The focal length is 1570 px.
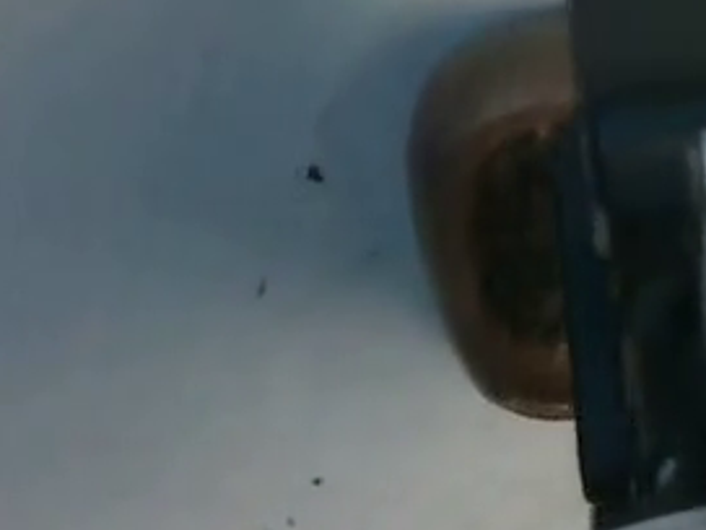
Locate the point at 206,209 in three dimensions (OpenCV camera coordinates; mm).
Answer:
(-27, -10, 293)

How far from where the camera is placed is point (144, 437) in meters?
0.336

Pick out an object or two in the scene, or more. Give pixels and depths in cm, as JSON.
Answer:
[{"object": "cup", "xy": [478, 245], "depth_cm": 27.8}]

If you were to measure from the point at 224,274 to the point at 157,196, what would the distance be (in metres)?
0.024

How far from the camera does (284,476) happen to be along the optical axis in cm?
34.9

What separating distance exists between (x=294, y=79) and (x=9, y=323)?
0.079m

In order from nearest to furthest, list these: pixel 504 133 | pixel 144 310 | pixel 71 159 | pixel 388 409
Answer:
pixel 504 133
pixel 71 159
pixel 144 310
pixel 388 409

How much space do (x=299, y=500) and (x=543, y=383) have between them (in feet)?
0.247

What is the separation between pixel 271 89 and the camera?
0.274 m

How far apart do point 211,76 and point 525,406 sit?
0.092 m

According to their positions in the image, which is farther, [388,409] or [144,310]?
[388,409]

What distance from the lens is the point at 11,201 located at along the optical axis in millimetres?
288

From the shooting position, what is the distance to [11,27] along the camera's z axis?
0.859 feet

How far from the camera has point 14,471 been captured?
1.117ft

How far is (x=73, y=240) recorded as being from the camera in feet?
0.969

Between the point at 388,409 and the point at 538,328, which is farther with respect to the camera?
the point at 388,409

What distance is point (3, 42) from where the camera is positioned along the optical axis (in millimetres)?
264

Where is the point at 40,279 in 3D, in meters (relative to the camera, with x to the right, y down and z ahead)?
(-0.059, 0.003, 0.302)
